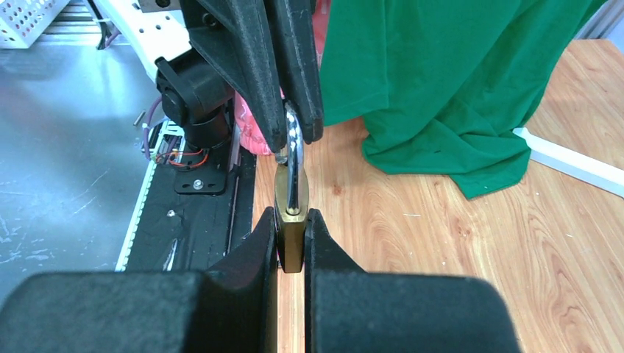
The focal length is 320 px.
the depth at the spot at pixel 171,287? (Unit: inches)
Around 1.3 inches

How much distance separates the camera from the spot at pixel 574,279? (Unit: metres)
Around 0.372 metres

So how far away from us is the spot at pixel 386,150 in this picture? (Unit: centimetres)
Around 47.2 centimetres

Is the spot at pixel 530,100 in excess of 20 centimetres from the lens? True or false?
True

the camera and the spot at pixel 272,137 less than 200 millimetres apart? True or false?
True

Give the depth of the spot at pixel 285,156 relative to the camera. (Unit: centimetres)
Around 9.9 centimetres

